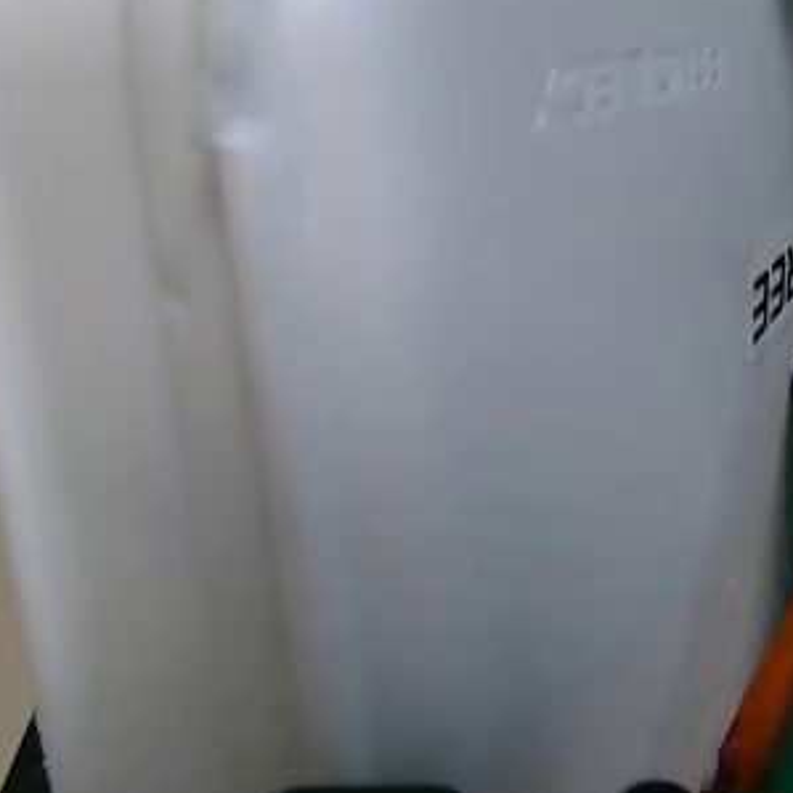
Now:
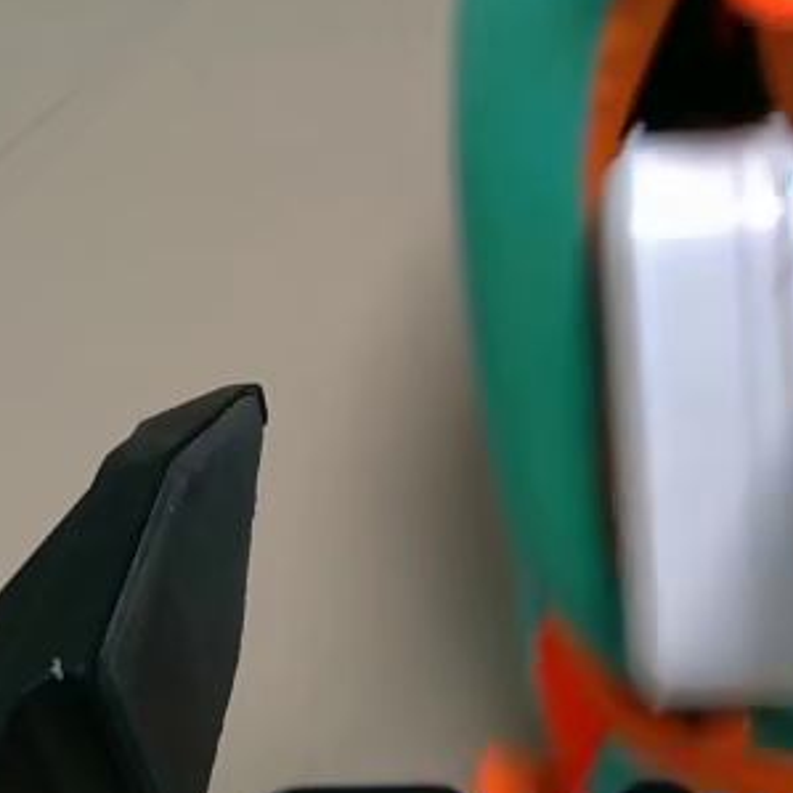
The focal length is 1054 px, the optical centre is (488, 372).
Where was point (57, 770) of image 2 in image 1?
on the gripper
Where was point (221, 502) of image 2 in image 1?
on the gripper
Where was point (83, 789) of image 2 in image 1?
on the gripper
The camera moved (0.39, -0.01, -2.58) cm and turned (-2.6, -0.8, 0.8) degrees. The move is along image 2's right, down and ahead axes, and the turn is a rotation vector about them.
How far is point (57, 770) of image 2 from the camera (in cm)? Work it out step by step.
In image 1: it moves with the camera, so can't triangulate
Depth ≈ 7.8 cm
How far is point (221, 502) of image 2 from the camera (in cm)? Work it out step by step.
In image 1: it moves with the camera, so can't triangulate
Depth ≈ 10.8 cm
